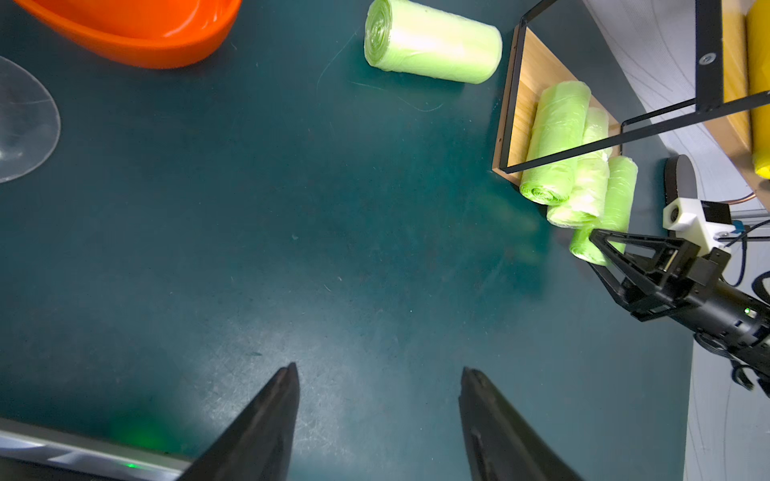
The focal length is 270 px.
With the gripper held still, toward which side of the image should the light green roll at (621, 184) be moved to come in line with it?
Left
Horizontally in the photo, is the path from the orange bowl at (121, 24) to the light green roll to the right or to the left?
Right
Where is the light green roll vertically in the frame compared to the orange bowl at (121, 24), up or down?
Down
